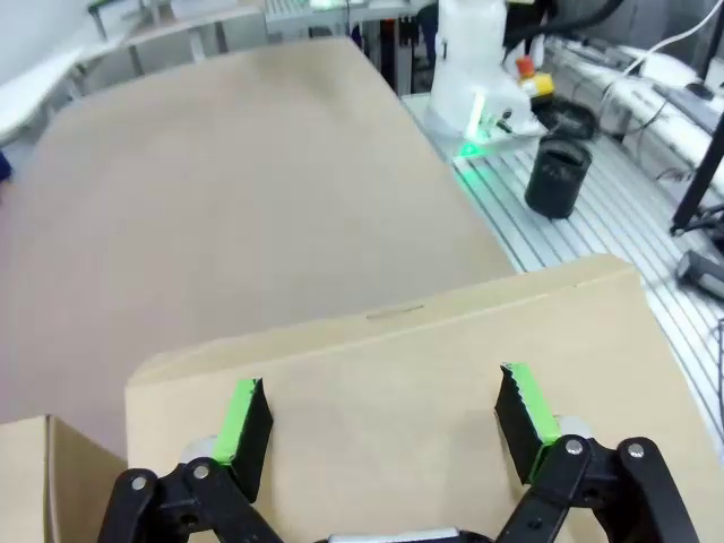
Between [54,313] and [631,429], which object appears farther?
[54,313]

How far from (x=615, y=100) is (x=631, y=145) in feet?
0.342

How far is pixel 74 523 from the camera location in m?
0.134

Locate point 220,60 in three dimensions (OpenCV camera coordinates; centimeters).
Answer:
(-26.1, -39.9, 65.2)

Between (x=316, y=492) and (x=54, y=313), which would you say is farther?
(x=54, y=313)

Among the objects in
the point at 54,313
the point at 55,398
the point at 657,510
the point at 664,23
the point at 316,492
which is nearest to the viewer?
the point at 657,510

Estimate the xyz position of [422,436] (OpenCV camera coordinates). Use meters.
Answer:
(0.022, 0.059, 0.143)

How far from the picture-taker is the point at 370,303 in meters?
0.303

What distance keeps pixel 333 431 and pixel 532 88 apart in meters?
0.795

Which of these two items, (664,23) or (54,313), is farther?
(664,23)

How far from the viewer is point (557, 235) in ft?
1.789

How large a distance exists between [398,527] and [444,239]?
259mm

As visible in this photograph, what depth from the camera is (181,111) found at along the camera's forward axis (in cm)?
52.4

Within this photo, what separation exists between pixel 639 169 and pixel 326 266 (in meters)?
0.686

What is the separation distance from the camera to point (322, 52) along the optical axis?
64.3 cm

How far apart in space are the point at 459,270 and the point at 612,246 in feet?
1.192

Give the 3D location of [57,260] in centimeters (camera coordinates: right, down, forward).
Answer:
(-31.4, -1.7, 34.1)

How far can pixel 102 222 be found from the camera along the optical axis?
37.5 centimetres

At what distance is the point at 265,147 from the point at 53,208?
279mm

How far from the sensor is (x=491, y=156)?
660 millimetres

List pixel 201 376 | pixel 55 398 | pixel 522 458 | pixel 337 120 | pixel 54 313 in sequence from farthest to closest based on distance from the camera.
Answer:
pixel 337 120 > pixel 54 313 > pixel 55 398 > pixel 201 376 > pixel 522 458

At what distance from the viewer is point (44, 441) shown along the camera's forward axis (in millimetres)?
143

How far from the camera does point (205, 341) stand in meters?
0.284
